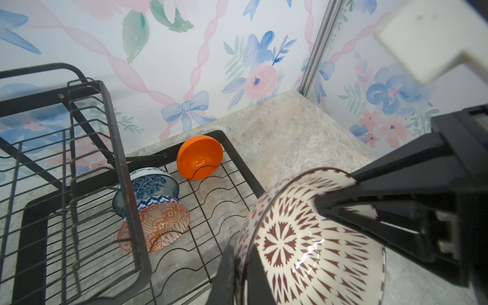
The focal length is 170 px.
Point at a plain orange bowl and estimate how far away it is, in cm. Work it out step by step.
Pixel: (200, 153)
Edge pixels: (177, 157), (222, 157)
Size in pixels = 222 - 177 = 45 px
Actual size ≈ 11.2 cm
Distance from the camera = focal length × actual size / size in pixels = 170 × 11.2 / 45 = 42.3 cm
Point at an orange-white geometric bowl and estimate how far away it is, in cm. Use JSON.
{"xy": [165, 218], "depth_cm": 35.4}
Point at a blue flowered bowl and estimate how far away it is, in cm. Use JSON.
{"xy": [153, 182], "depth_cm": 37.8}
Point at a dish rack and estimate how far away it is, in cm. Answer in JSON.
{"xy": [44, 218], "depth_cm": 33.9}
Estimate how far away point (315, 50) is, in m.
0.624
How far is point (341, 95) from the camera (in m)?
0.631
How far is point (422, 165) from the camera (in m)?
0.091
